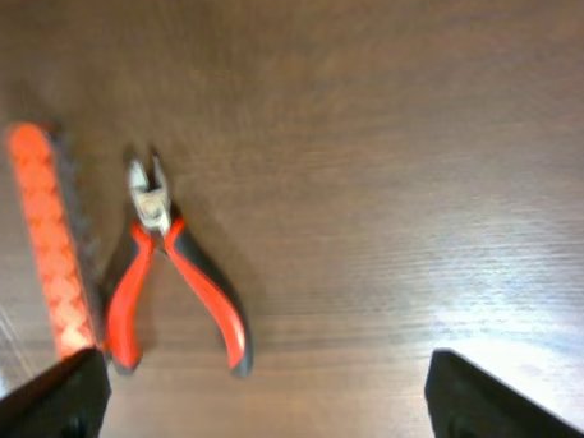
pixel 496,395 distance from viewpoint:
2.9 in
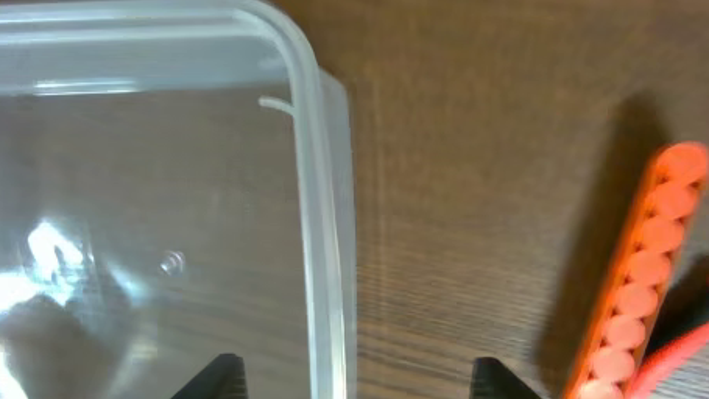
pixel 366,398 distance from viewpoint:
9.1 in
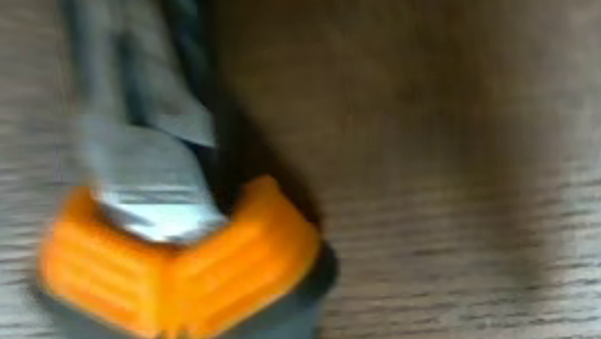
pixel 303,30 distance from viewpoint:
3.9 in
